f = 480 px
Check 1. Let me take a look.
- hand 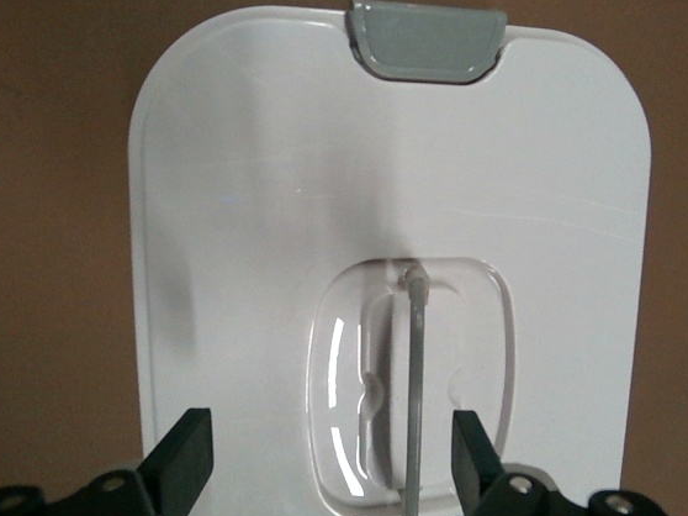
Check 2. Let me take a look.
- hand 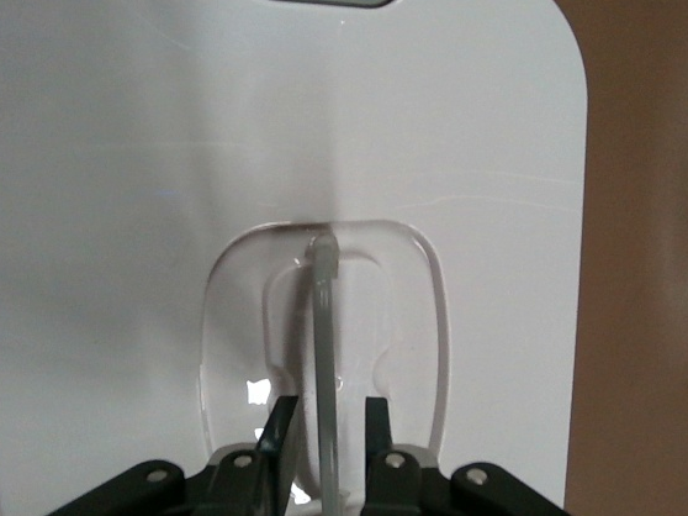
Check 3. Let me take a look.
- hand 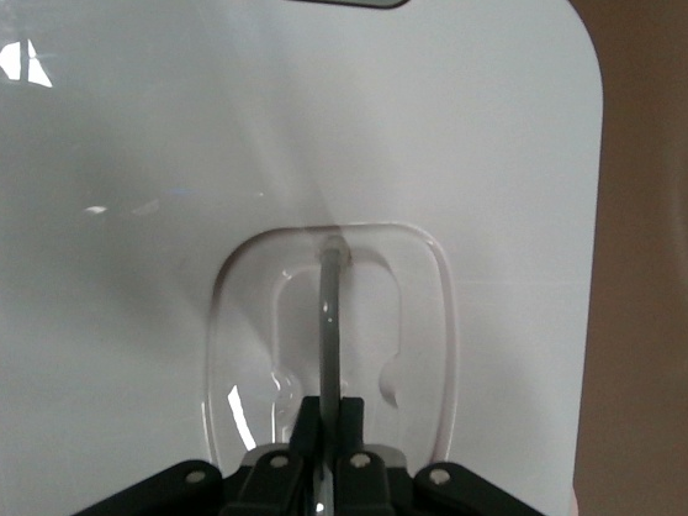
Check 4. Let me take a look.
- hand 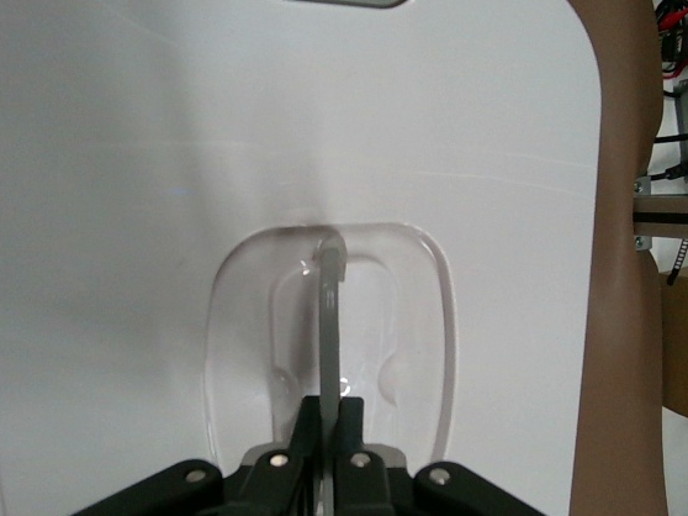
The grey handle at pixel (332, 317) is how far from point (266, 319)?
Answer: 0.028 meters
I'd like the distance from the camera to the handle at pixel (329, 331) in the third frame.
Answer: 0.162 meters
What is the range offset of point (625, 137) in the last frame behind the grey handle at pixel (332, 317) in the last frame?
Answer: 0.325 meters
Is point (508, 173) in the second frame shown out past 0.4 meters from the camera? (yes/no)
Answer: No
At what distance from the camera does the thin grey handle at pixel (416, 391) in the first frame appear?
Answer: 0.212 meters
